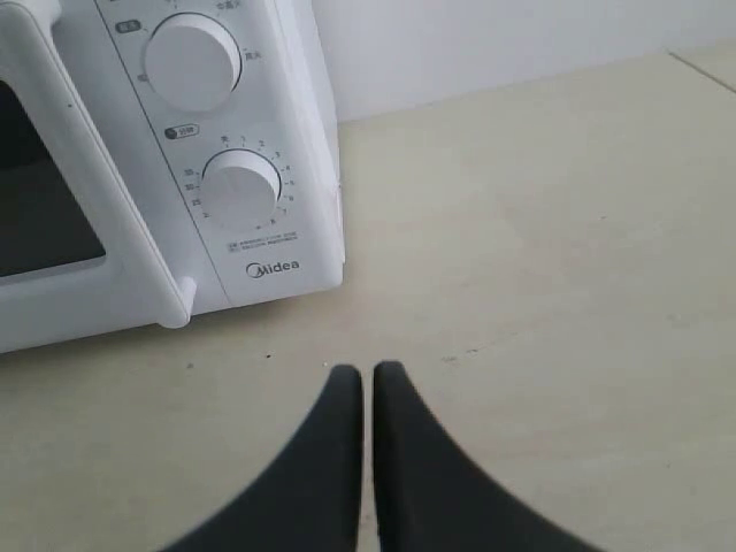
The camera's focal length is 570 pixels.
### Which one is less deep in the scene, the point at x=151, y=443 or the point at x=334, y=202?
The point at x=151, y=443.

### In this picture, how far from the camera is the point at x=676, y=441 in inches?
About 10.8 inches.

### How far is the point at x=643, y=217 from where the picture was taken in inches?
About 16.3 inches.

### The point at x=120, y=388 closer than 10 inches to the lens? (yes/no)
No.

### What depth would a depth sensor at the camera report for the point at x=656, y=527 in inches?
About 9.7 inches.

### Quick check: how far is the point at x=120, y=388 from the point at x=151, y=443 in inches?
About 2.4 inches.

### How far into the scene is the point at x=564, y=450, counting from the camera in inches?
About 11.1 inches.

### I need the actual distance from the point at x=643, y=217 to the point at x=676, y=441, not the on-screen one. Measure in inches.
About 7.4 inches.

